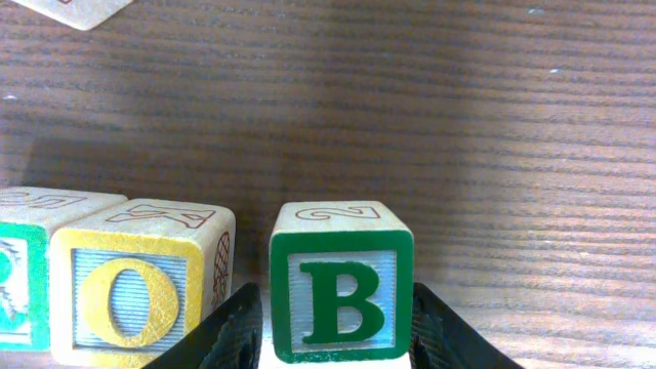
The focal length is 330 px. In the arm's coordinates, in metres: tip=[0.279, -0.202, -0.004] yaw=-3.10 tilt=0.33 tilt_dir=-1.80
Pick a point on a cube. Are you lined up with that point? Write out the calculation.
Cube: pixel (37, 209)
Going straight down, the gripper lands at: (326, 302)
Error right in the image: about -0.066 m
Error up in the image: about 0.031 m
Image right, in the arm's axes = (cos(yaw), sin(yaw)) = (cos(-3.10), sin(-3.10)) = (-0.999, -0.042)
Image up, in the arm's axes = (-sin(yaw), cos(yaw)) = (0.042, -0.999)
Move = error right * image right + error up * image up = -0.066 * (-0.999, -0.042) + 0.031 * (0.042, -0.999) = (0.067, -0.028) m
Target = tip + move = (0.279, -0.202) + (0.067, -0.028) = (0.346, -0.230) m
Length of the move = sqrt(0.067^2 + (-0.028)^2) = 0.073 m
Lined up (within 0.02 m)? 0.073 >= 0.02, so no
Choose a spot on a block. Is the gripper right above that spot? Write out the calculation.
Block: pixel (342, 242)
Going straight down, the gripper lands at: (326, 302)
Error right in the image: about 0.001 m
Error up in the image: about 0.025 m
Image right, in the arm's axes = (cos(yaw), sin(yaw)) = (cos(-3.10), sin(-3.10)) = (-0.999, -0.042)
Image up, in the arm's axes = (-sin(yaw), cos(yaw)) = (0.042, -0.999)
Move = error right * image right + error up * image up = 0.001 * (-0.999, -0.042) + 0.025 * (0.042, -0.999) = (0.000, -0.025) m
Target = tip + move = (0.279, -0.202) + (0.000, -0.025) = (0.279, -0.227) m
Length of the move = sqrt(0.000^2 + (-0.025)^2) = 0.025 m
Lined up (within 0.02 m)? 0.025 >= 0.02, so no
